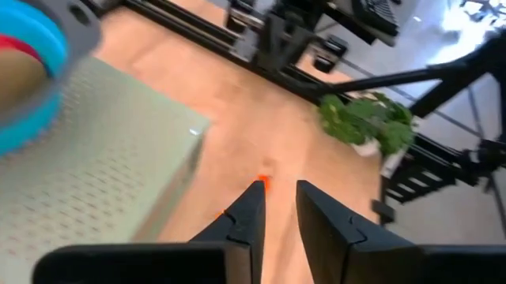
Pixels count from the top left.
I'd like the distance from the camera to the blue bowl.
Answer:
Approximately 22.0cm.
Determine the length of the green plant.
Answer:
Approximately 20.4cm.
